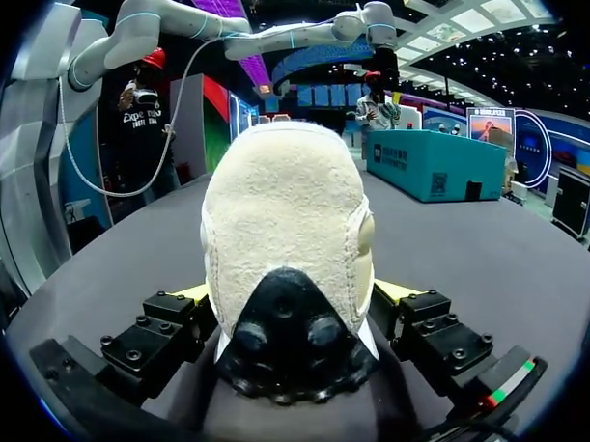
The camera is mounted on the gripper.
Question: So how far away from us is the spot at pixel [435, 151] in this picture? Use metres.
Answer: approx. 0.296m

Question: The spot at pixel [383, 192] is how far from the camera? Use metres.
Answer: approx. 0.414m

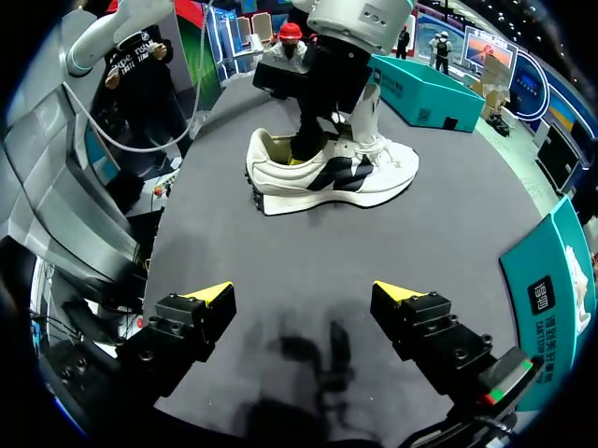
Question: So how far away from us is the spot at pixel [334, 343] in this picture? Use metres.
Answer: approx. 0.193m

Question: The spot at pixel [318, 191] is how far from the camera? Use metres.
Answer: approx. 0.282m

